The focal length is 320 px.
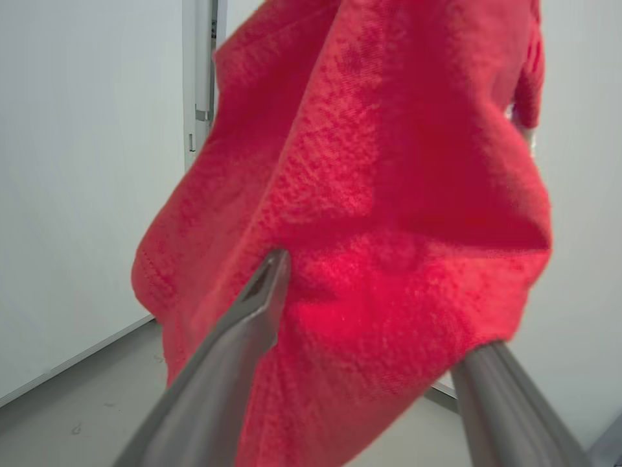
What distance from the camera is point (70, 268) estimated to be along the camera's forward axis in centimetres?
54.5

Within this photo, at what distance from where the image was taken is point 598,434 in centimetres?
52.4

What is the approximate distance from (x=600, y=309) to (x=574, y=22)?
1.438 feet

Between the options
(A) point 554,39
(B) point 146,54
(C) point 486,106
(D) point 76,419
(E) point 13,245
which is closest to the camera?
(C) point 486,106

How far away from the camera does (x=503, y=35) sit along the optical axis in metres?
0.085

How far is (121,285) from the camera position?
64.0 cm

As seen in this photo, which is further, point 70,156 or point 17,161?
point 70,156

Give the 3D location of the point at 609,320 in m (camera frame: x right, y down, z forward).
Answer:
(0.491, 0.145, 0.467)

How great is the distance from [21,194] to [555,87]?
76.2cm

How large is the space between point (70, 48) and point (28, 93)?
0.081 meters

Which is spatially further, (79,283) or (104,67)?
(79,283)

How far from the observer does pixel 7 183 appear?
434 mm

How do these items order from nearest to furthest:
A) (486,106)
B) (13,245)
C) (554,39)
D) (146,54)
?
(486,106) < (554,39) < (13,245) < (146,54)

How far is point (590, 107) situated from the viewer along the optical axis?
40.1cm

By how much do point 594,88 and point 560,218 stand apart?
19.2 cm

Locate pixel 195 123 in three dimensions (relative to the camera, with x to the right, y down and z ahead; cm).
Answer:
(-22.9, -22.0, 65.4)

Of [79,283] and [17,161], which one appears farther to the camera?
[79,283]

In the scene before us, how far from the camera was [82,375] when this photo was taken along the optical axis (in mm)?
674

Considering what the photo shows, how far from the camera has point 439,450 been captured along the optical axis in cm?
61.1

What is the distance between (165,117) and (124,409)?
552 millimetres

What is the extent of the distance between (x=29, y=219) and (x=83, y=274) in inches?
5.25

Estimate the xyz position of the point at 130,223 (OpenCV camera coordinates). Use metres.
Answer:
(-0.330, -0.018, 0.608)

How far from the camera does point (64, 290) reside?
21.63 inches
